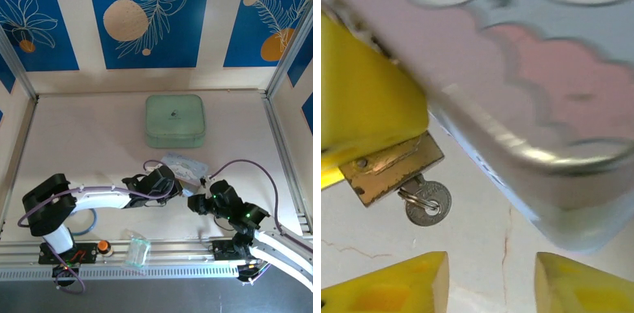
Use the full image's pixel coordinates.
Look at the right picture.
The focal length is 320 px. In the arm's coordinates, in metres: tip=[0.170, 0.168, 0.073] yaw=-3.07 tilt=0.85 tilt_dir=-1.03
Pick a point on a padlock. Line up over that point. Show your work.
Padlock: pixel (392, 171)
Spot straight below the gripper: (555, 258)
Gap right in the picture ≈ -0.026 m
Gap up in the picture ≈ 0.028 m
Picture right, in the arm's axes = (cos(yaw), sin(yaw)) = (cos(-3.07), sin(-3.07)) = (-0.997, -0.072)
Picture up, in the arm's axes = (-sin(yaw), cos(yaw)) = (0.072, -0.997)
Move = gap right × picture right + gap up × picture up = -0.026 × (-0.997, -0.072) + 0.028 × (0.072, -0.997) = (0.028, -0.026) m
Target = tip + move = (0.170, 0.168) + (0.028, -0.026) = (0.198, 0.142) m
Length of the move = √(0.028² + (-0.026)²) = 0.038 m
Lined up before the move (within 0.02 m)? 0.038 ≥ 0.02, so no
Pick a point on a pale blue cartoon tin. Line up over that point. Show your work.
Pale blue cartoon tin: pixel (595, 80)
Spot straight below the gripper: (555, 258)
Gap right in the picture ≈ 0.039 m
Gap up in the picture ≈ 0.031 m
Picture right, in the arm's axes = (cos(yaw), sin(yaw)) = (cos(-3.07), sin(-3.07)) = (-0.997, -0.072)
Picture up, in the arm's axes = (-sin(yaw), cos(yaw)) = (0.072, -0.997)
Move = gap right × picture right + gap up × picture up = 0.039 × (-0.997, -0.072) + 0.031 × (0.072, -0.997) = (-0.037, -0.034) m
Target = tip + move = (0.170, 0.168) + (-0.037, -0.034) = (0.133, 0.134) m
Length of the move = √((-0.037)² + (-0.034)²) = 0.050 m
Lined up before the move (within 0.02 m)? 0.050 ≥ 0.02, so no
